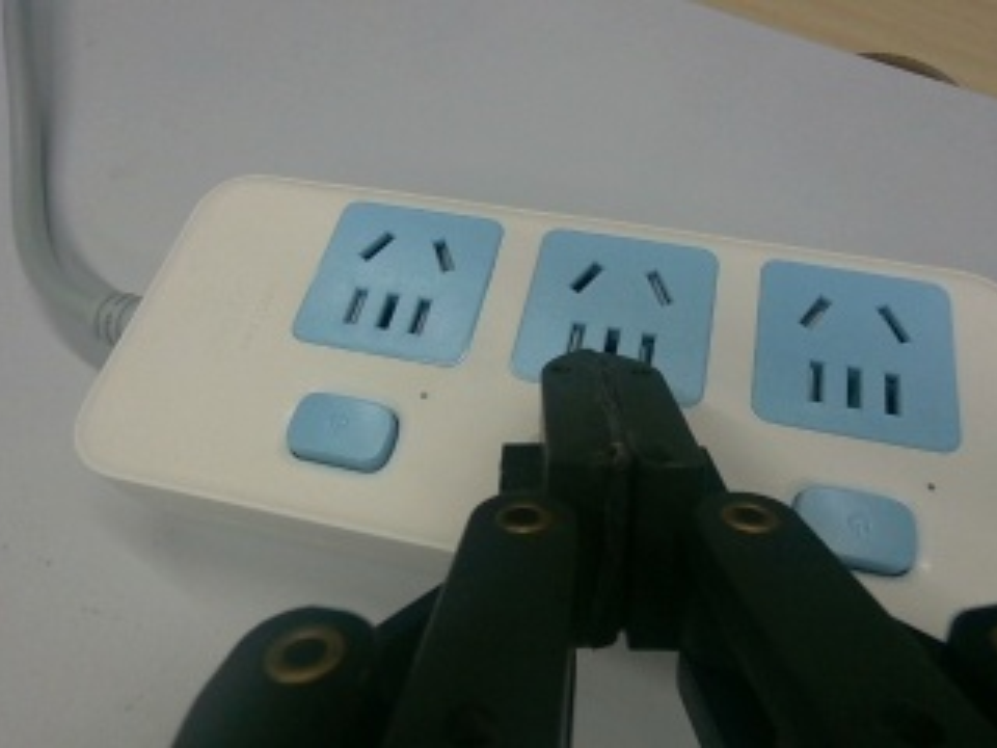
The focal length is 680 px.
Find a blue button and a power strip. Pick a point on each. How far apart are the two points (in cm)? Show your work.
Blue button: at (341, 428), depth ≈ 11.4 cm
Power strip: at (313, 394), depth ≈ 11.8 cm
Offset across the image ≈ 0.8 cm
Depth offset = 11.8 − 11.4 = 0.4 cm
Total distance = √(offset across the image² + depth offset²) = √(0.8² + 0.4²) = 0.9 cm
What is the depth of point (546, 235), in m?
0.134
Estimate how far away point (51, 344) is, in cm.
16.3
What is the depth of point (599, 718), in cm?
11.9
